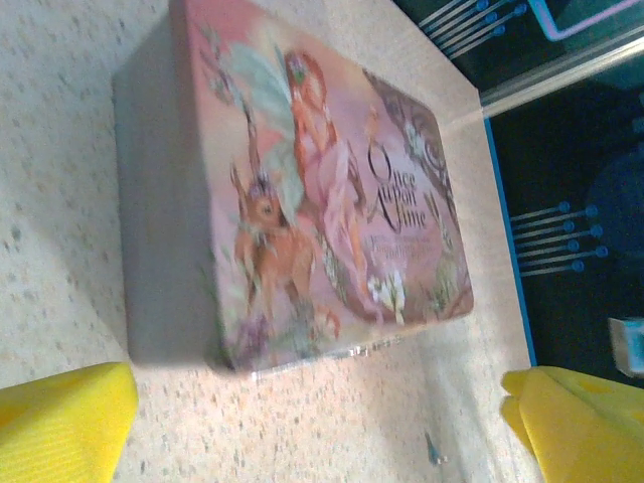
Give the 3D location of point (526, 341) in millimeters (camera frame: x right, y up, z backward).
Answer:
(351, -173, -666)

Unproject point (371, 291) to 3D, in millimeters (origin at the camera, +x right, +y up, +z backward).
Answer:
(28, -28, -218)

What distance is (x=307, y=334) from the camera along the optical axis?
173 millimetres

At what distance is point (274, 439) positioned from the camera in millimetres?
249

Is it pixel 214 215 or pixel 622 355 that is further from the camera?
pixel 622 355

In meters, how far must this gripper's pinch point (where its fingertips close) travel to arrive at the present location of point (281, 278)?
0.081

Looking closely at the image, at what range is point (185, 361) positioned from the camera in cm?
16.0

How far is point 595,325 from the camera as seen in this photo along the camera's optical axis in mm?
659

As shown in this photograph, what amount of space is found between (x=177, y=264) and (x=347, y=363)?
196mm

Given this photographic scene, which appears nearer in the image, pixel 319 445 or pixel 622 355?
pixel 319 445

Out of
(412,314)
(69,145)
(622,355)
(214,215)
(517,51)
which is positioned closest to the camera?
(214,215)

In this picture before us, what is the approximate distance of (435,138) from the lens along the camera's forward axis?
0.333 m

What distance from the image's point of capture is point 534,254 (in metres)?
0.740

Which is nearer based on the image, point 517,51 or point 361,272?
point 361,272

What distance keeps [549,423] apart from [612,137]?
2.598ft

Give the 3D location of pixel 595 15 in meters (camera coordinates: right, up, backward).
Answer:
(0.450, 0.371, -0.639)

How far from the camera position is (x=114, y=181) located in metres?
0.210

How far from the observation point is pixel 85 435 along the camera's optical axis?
7.6cm

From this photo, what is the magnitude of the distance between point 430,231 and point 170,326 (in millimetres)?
192

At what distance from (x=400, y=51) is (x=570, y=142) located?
0.411m

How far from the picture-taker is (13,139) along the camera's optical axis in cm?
18.0

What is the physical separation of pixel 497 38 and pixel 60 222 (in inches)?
28.91

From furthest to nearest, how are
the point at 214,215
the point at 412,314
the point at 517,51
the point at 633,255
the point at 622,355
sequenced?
1. the point at 517,51
2. the point at 633,255
3. the point at 622,355
4. the point at 412,314
5. the point at 214,215

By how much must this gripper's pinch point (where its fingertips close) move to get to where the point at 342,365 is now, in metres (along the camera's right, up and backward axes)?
(0.015, -0.065, -0.219)

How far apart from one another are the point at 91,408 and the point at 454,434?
0.426 m

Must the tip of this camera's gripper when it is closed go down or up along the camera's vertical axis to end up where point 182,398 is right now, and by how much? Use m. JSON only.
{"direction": "down", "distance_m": 0.052}

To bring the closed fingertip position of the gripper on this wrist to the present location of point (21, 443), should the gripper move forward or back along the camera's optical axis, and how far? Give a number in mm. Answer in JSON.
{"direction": "back", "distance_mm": 32}
